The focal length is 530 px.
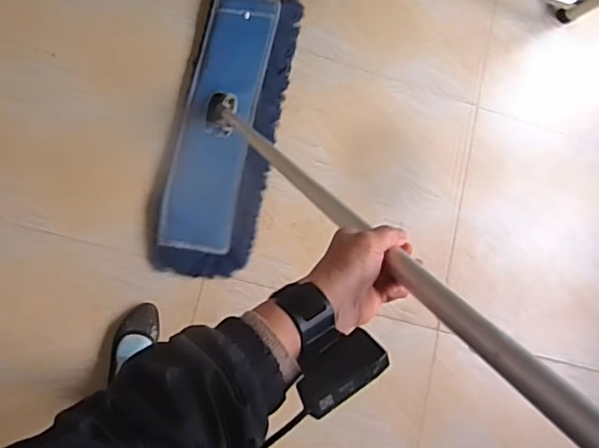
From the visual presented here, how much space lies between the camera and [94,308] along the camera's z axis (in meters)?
1.175

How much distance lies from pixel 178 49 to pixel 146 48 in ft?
0.257

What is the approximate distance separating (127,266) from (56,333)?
0.782 ft

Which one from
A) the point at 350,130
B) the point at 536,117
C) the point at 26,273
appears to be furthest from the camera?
the point at 536,117

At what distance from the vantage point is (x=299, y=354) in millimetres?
420

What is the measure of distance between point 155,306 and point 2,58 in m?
0.675

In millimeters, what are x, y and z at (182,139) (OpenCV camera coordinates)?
(-275, -198, 1200)

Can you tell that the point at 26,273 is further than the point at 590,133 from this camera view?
No

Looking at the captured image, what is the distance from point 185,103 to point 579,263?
1.147 metres

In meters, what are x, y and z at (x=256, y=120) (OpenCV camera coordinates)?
(-0.106, -0.250, 1.244)

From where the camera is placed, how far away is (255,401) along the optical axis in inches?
14.69

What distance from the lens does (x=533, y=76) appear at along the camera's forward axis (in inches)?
58.78

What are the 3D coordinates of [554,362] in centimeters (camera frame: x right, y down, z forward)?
(67.8, 36.4, 157.4)

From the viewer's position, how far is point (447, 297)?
429mm

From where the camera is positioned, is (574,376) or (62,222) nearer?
(62,222)

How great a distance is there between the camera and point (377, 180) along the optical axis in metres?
1.403

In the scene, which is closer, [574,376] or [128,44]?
[128,44]

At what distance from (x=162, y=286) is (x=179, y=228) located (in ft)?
0.449

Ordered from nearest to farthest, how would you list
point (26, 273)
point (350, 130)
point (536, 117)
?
point (26, 273) → point (350, 130) → point (536, 117)

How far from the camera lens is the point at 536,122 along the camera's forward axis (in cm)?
151.0

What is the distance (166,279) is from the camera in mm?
1216

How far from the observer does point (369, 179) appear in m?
1.397

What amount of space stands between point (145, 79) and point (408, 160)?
707mm
